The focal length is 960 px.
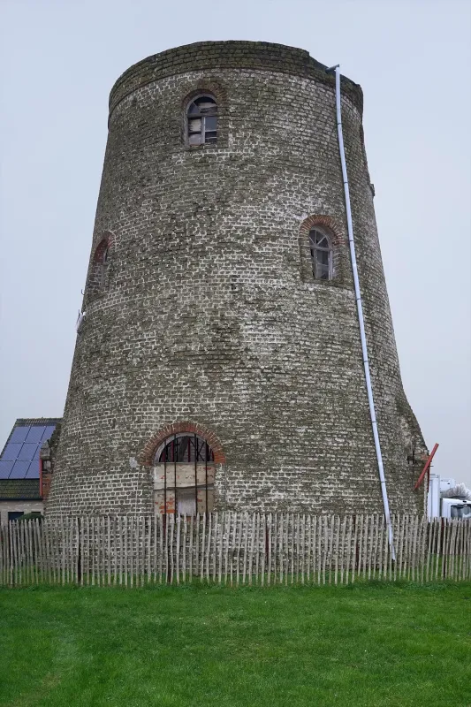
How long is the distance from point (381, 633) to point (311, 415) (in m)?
7.05

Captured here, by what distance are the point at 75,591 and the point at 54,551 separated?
1412 mm

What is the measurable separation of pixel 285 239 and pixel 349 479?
527 cm

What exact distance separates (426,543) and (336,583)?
2071 mm

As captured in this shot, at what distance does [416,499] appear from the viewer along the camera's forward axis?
2148 cm

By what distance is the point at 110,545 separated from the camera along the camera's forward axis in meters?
18.1

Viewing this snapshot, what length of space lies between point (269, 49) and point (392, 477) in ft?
32.3

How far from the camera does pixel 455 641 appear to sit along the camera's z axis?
1292 centimetres

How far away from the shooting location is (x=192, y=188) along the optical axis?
2084 centimetres

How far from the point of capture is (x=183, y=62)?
21.6 meters

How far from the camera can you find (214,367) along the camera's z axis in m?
19.7

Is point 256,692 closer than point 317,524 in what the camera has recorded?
Yes

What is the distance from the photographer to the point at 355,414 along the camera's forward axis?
20.3 m

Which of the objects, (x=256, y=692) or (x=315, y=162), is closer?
(x=256, y=692)

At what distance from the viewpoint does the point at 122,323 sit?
2084cm

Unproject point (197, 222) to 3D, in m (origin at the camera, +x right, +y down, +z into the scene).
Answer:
(-0.82, -2.82, 20.58)

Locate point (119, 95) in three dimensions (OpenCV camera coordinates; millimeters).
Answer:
(-2781, -6210, 22969)

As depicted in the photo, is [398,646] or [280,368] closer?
[398,646]

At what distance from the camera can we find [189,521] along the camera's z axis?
18875 mm

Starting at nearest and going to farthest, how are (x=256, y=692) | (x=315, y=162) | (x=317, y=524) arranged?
(x=256, y=692) < (x=317, y=524) < (x=315, y=162)

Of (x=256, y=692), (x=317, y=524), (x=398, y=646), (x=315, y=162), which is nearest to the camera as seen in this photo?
(x=256, y=692)

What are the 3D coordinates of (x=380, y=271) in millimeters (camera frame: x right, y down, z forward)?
(3477, -1961, 22938)

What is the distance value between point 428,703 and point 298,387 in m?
10.0
